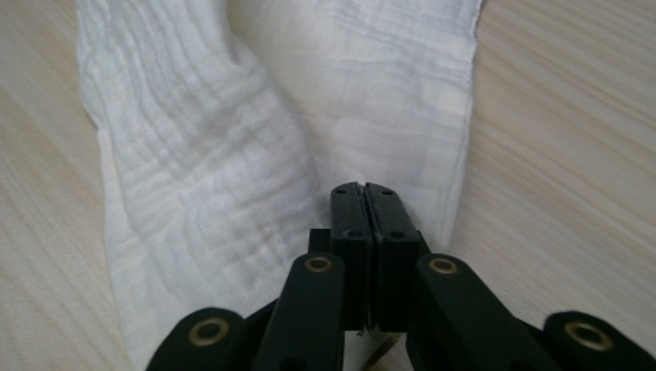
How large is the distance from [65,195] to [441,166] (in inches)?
5.13

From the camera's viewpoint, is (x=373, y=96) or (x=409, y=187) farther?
(x=373, y=96)

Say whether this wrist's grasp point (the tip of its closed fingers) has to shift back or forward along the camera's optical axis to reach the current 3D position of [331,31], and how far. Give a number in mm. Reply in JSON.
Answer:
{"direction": "forward", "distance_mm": 33}

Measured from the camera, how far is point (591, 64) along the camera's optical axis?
0.136 meters

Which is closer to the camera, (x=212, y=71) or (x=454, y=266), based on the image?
(x=454, y=266)

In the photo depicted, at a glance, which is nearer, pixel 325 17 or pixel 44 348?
pixel 44 348

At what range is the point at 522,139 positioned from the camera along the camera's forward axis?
12.4 cm

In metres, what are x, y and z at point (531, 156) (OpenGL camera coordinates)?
(0.075, 0.011, -0.122)

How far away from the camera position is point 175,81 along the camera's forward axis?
0.120 m

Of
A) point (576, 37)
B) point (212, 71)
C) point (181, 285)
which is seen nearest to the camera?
point (181, 285)

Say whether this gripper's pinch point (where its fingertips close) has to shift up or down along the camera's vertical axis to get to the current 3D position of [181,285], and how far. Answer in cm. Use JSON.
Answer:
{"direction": "down", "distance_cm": 1.8}

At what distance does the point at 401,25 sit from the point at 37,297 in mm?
168

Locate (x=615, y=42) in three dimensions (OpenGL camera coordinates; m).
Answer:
(0.121, 0.061, -0.140)

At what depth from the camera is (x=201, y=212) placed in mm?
97

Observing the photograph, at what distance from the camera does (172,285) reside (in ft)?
0.295

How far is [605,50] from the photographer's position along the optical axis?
13.9 centimetres

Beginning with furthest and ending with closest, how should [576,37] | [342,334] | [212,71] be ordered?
1. [576,37]
2. [212,71]
3. [342,334]

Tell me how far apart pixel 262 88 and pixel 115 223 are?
0.065 meters

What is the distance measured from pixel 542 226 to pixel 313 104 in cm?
9.1

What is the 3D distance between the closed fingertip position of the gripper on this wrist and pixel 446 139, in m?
0.042

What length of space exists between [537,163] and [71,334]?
0.165 metres

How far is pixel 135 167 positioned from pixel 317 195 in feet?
0.192

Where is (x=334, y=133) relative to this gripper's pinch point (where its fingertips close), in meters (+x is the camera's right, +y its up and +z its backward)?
(-0.006, 0.026, -0.001)

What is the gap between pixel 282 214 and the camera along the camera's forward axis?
0.098 meters

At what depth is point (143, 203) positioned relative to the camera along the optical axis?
99 mm

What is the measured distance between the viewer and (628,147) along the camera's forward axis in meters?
0.122

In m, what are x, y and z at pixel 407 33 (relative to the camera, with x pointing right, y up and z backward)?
(0.035, 0.066, -0.144)
